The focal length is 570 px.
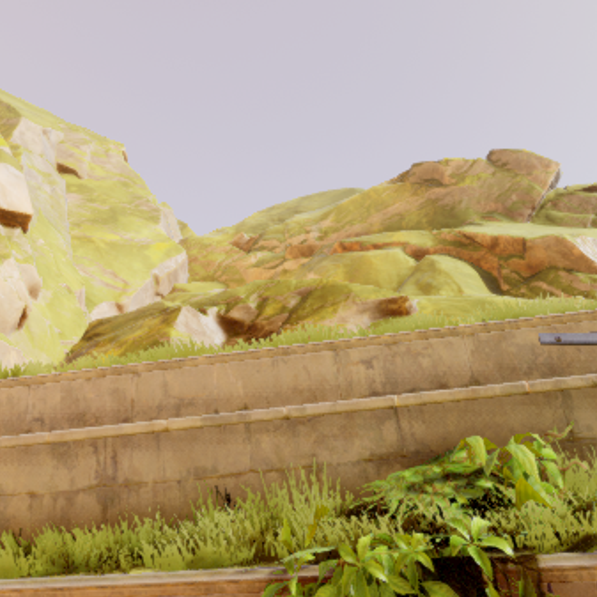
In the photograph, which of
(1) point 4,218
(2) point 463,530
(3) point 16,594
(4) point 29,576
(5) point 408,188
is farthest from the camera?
(5) point 408,188

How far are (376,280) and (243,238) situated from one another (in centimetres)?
698

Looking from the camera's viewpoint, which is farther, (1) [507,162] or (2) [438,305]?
(1) [507,162]

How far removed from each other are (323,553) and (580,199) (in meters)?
15.3

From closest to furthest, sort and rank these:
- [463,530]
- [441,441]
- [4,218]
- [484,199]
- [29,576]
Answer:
[463,530], [29,576], [441,441], [4,218], [484,199]

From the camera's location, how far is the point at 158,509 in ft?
16.6

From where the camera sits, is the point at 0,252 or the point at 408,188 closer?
the point at 0,252

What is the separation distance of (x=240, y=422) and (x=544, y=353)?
2677 mm

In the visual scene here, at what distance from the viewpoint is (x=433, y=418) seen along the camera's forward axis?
5085 millimetres

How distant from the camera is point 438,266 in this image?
41.3 feet

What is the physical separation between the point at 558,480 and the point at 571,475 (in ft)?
1.62

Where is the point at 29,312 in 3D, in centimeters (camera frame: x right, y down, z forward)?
(-489, 21, 1003)

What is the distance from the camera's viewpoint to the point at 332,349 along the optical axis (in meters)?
5.28

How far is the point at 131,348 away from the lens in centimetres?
944

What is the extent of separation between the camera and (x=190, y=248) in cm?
1863

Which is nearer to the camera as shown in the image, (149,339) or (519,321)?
(519,321)

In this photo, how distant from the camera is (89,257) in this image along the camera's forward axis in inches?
574

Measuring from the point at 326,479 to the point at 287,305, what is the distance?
492 centimetres

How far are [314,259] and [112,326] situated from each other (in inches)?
238

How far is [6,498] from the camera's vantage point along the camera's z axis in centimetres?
518

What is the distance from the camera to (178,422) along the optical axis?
16.8 feet

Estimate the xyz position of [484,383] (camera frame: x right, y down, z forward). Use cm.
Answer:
(155, 67, 512)

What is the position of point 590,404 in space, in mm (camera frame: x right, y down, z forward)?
(2359, 810, 5024)
